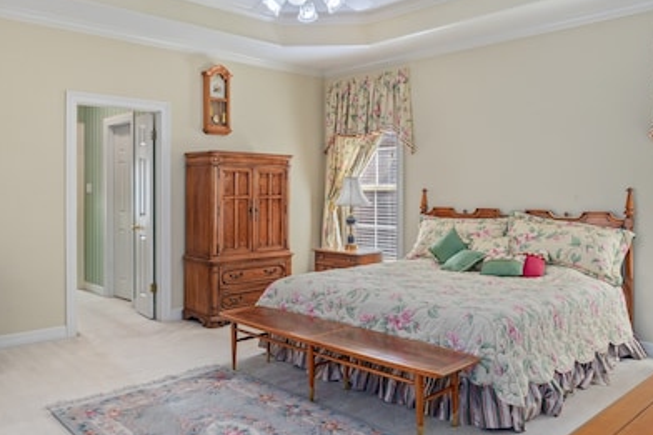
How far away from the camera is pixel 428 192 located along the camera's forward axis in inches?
240

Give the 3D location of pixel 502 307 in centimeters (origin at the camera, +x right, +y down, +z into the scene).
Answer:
(102, 52, 339)

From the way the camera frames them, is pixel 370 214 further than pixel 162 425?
Yes

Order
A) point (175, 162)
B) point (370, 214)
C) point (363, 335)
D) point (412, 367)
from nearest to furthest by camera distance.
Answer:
point (412, 367)
point (363, 335)
point (175, 162)
point (370, 214)

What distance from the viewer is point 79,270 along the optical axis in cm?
767

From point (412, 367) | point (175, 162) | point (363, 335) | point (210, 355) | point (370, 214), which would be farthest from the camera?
point (370, 214)

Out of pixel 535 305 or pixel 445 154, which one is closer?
pixel 535 305

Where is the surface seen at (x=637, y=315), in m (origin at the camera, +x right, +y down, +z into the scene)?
(2.50, 0.79, 4.77)

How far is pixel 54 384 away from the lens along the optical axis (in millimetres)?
3759

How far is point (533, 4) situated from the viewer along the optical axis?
15.1 ft

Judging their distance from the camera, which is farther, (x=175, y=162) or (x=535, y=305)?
(x=175, y=162)

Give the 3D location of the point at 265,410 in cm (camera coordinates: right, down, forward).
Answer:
(-37, 115, 335)

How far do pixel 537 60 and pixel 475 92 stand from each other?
64cm

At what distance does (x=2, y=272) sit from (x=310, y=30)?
146 inches

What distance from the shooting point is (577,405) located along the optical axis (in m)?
3.62

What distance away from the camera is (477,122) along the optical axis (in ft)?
18.6

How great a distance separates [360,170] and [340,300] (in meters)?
3.05

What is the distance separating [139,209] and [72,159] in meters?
1.25

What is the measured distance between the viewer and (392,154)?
21.3 feet

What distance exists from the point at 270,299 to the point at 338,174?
286 cm

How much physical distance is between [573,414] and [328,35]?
4.07 metres

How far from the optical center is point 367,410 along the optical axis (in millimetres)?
3464

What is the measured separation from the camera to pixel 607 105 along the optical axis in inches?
191
